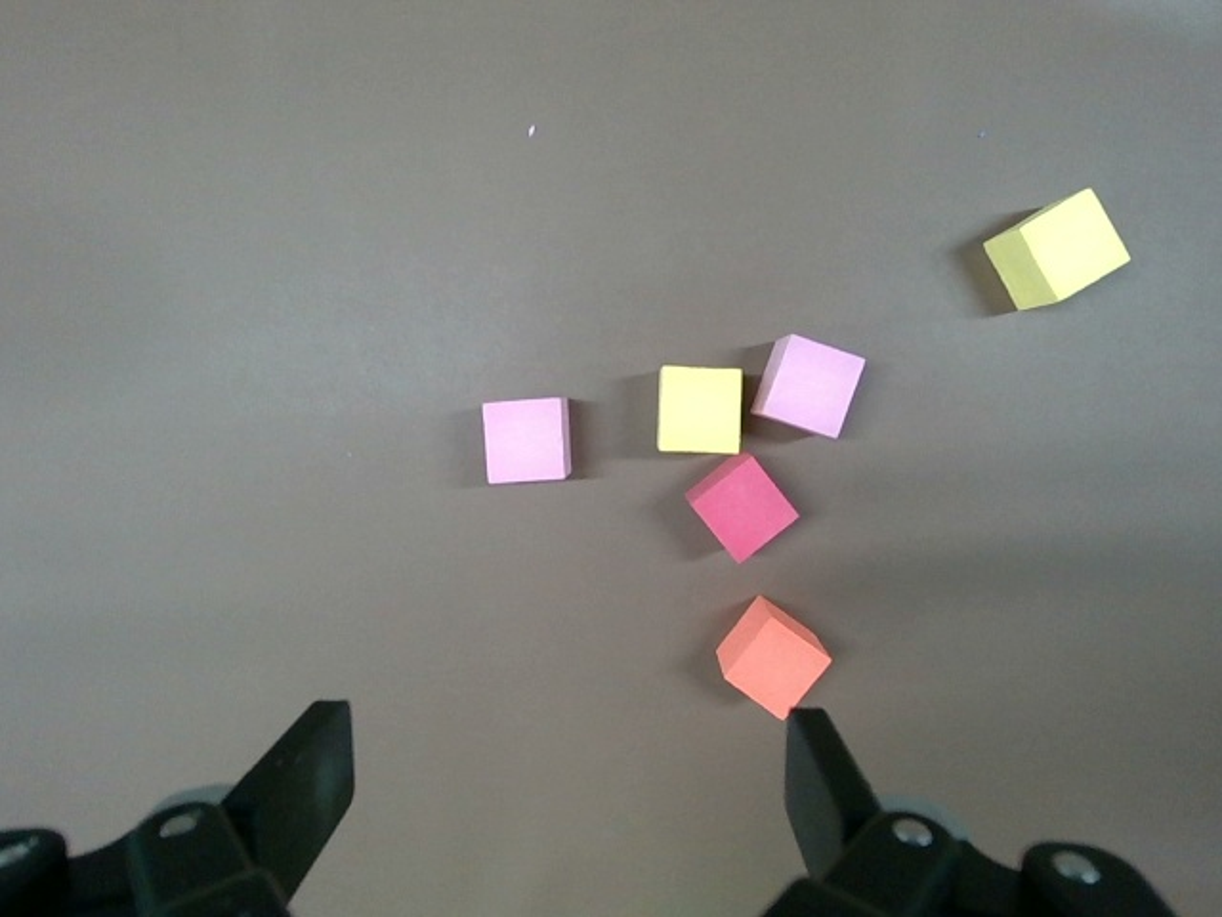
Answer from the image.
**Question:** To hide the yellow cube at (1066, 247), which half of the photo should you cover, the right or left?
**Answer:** right

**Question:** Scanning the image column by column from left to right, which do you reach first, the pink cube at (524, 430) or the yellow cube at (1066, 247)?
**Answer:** the pink cube

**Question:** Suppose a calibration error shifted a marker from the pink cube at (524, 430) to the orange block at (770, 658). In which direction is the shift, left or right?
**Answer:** right

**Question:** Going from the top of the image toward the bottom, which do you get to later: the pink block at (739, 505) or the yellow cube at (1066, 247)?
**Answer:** the pink block

